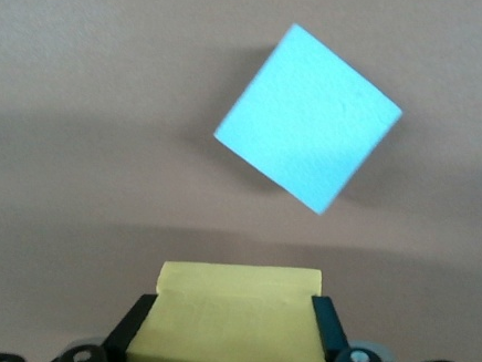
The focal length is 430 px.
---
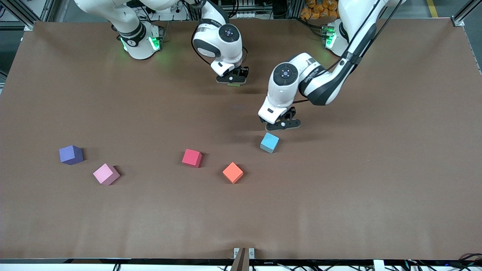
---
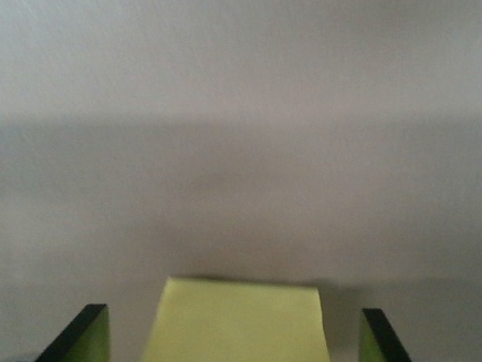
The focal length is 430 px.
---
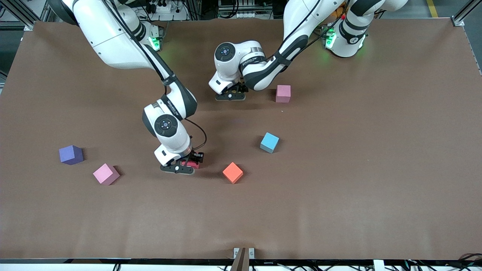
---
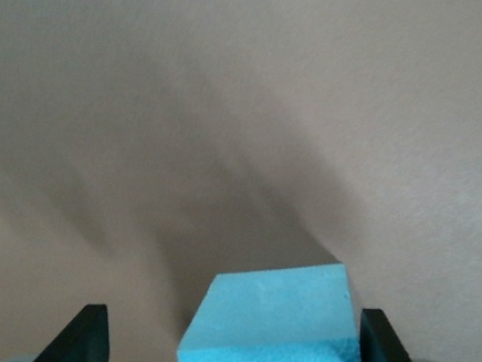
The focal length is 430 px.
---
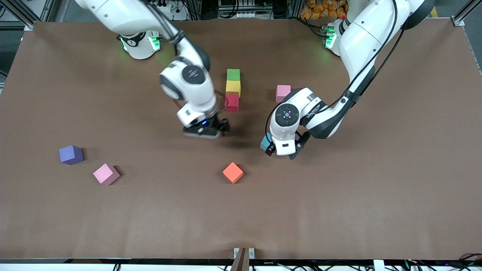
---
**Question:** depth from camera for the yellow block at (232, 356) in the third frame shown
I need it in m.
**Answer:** The photo places the yellow block at (232, 356) in the third frame shown at a depth of 0.137 m.

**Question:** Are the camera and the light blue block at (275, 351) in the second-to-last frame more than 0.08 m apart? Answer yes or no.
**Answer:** Yes.

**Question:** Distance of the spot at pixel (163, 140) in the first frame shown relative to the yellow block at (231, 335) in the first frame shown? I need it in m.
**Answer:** The distance from the yellow block at (231, 335) in the first frame shown to the spot at pixel (163, 140) in the first frame shown is 0.147 m.

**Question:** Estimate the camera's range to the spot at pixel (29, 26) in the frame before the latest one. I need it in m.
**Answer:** In camera coordinates, the spot at pixel (29, 26) in the frame before the latest one has a depth of 0.190 m.

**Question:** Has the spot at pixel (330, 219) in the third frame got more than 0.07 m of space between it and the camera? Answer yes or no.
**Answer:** Yes.

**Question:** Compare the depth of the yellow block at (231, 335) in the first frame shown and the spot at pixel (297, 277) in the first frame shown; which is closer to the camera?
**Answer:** Of the yellow block at (231, 335) in the first frame shown and the spot at pixel (297, 277) in the first frame shown, the shallower in depth is the yellow block at (231, 335) in the first frame shown.

